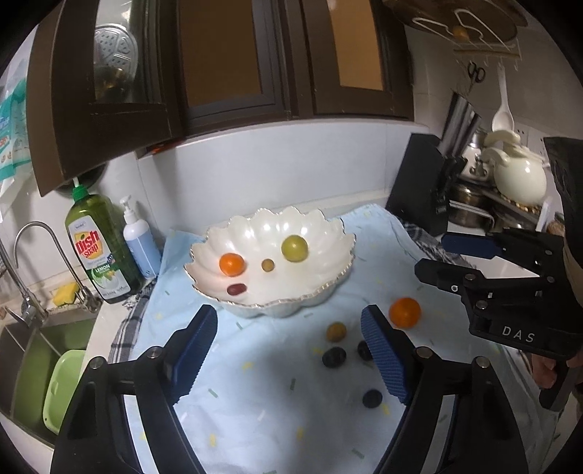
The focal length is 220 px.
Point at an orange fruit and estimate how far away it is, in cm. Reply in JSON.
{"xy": [405, 310], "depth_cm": 26.1}
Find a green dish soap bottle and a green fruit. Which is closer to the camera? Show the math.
Green dish soap bottle: at (102, 251), depth: about 30.8 cm
Green fruit: at (294, 247), depth: about 39.3 cm
Compare the depths: 30.8 < 39.3
Closer to the camera: green dish soap bottle
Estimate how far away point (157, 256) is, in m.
0.41
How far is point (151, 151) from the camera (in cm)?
37.3
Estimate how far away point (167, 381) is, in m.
0.06
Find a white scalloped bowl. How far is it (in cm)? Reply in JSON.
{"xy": [276, 293], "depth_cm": 35.0}
